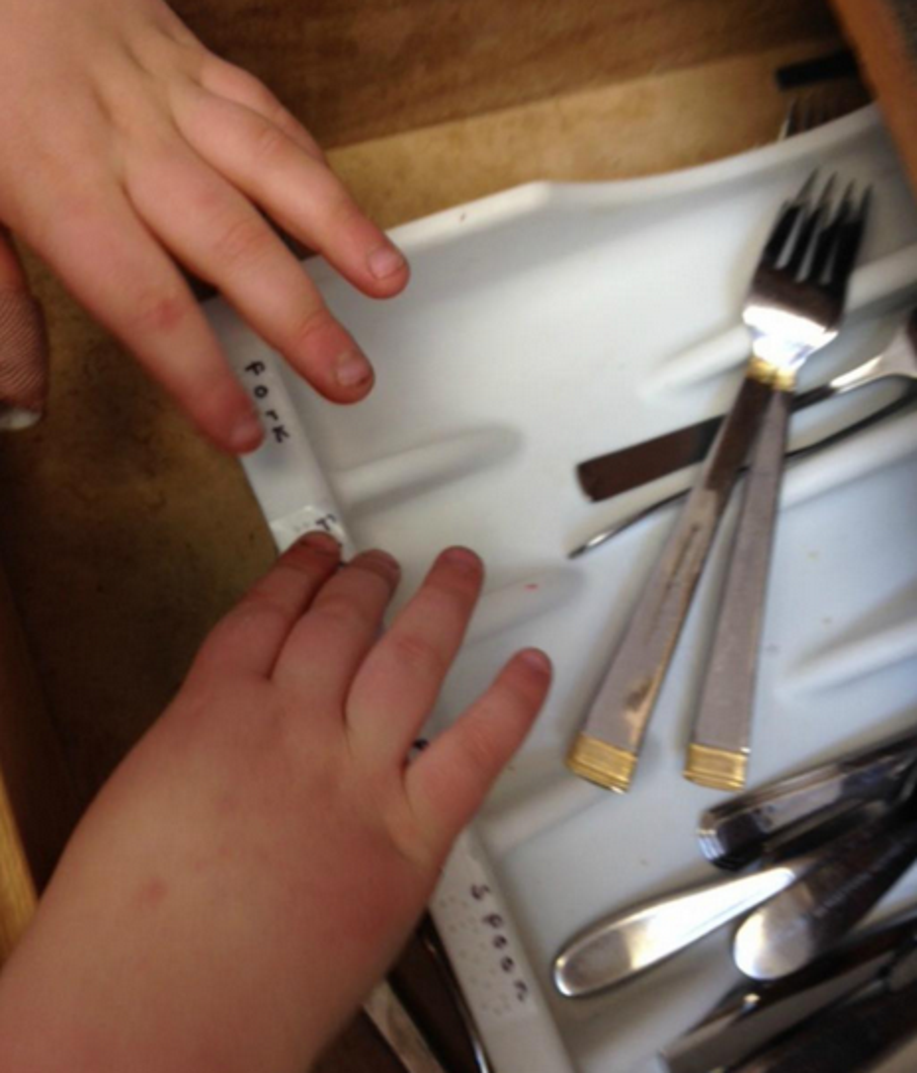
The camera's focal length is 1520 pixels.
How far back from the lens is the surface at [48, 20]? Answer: 39.9 cm
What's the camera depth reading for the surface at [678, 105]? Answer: 48.8 cm
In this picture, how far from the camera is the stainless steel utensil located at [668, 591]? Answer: 43.0 cm
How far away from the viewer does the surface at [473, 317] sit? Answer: 45.7 cm
